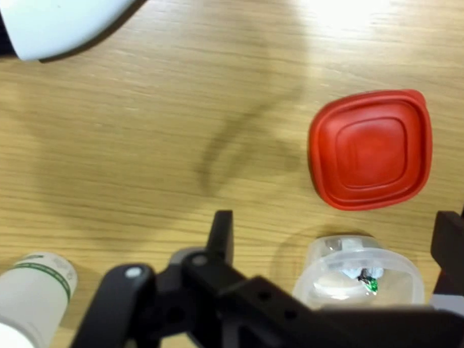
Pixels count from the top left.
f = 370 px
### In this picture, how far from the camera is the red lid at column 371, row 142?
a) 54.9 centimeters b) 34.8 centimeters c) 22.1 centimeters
b)

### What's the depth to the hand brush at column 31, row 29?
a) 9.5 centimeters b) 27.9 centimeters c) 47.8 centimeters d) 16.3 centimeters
b)

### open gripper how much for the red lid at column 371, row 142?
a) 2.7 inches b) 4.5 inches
b)

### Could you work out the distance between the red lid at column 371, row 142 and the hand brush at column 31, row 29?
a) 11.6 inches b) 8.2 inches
a)

